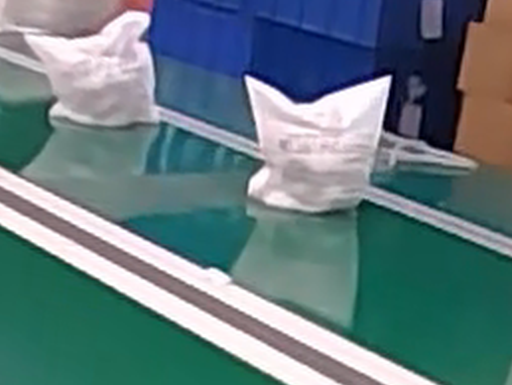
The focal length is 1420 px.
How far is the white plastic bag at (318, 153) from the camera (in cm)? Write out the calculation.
Edges: (244, 84), (391, 84)
Actual size ≈ 17.8 cm
Size in the image = 391 - 244 = 147 px
Depth = focal length × actual size / size in the image = 1420 × 17.8 / 147 = 171.9 cm
